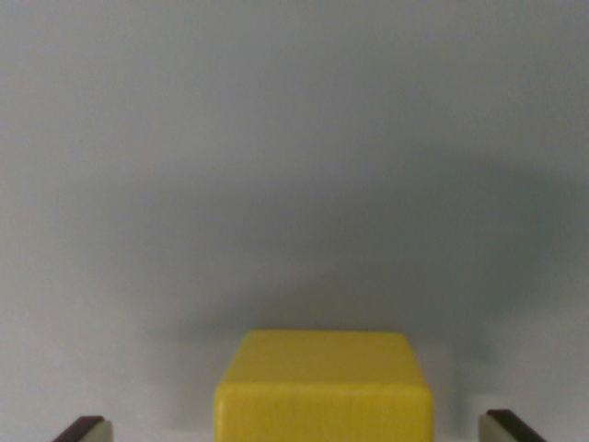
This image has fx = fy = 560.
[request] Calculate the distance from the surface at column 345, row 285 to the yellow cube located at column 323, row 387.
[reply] That's roughly 4.2 cm.
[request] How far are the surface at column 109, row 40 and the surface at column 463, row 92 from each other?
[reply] 9.3 cm
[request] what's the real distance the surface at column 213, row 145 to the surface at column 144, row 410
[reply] About 7.7 cm, straight-line.
